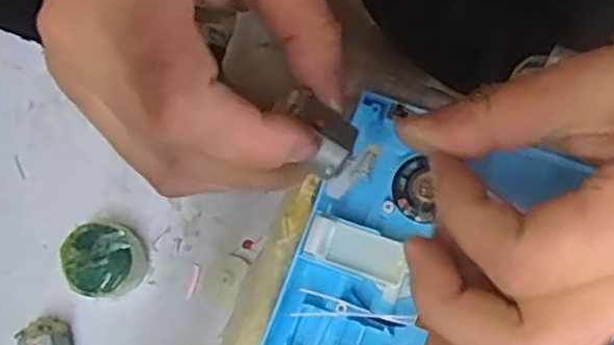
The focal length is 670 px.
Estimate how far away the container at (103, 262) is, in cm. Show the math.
Endpoints: (58, 256), (148, 256)
True span ≈ 4.0 cm
Apparent span = 148 - 58 = 90 px
Distance = focal length * true span / apparent span = 670 * 4.0 / 90 = 29.8 cm
